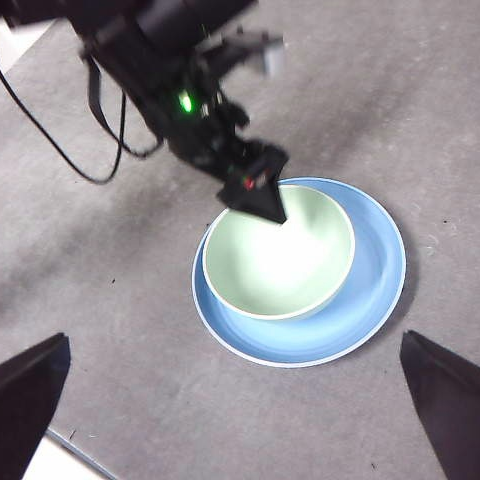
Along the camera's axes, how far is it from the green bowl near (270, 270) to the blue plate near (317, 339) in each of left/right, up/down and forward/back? 3.7cm to the right, 5.7cm down, 4.8cm back
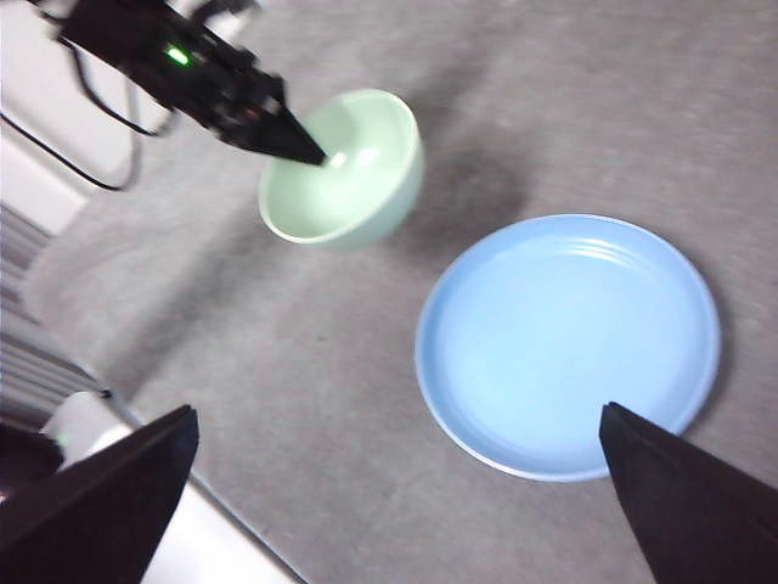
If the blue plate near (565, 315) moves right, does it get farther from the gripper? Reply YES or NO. YES
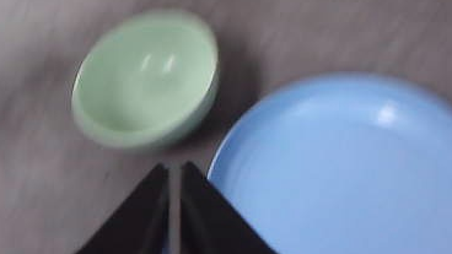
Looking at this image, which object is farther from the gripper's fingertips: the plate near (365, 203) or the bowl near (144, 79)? the bowl
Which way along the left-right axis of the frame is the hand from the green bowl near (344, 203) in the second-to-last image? right
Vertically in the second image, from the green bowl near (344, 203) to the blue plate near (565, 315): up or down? down
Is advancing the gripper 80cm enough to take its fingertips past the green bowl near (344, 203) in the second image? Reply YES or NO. YES
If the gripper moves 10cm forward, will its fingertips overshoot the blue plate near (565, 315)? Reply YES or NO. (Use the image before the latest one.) NO
